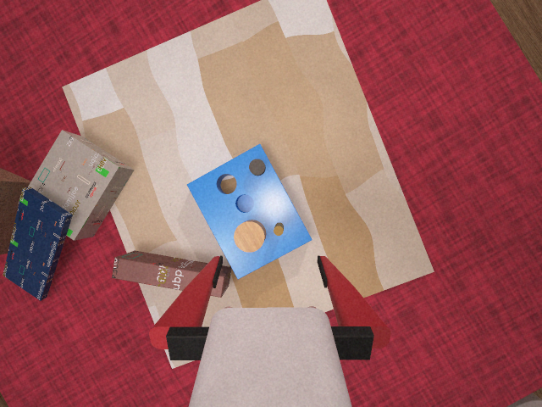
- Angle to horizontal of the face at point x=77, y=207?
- 0°
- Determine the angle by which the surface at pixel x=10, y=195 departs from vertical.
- 0°
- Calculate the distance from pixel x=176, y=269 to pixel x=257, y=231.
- 10 cm
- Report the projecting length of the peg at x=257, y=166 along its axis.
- 1 cm
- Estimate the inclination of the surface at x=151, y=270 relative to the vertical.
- 90°
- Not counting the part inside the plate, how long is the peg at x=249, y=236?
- 3 cm
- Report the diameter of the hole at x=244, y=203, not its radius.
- 2 cm
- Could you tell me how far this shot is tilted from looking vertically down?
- 3°
